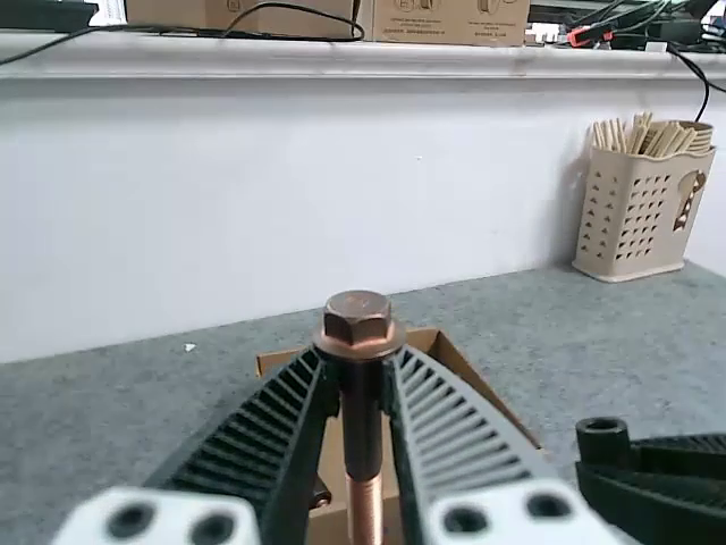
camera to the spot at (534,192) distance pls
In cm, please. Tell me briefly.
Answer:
65.5 centimeters or so.
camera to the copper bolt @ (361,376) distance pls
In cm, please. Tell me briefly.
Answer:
12.0 centimeters or so.
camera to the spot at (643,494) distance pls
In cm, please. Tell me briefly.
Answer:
16.0 centimeters or so.
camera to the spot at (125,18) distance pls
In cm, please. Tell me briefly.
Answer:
42.0 centimeters or so.
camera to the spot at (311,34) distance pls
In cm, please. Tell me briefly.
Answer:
45.7 centimeters or so.
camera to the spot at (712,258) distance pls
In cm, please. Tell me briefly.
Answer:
82.2 centimeters or so.
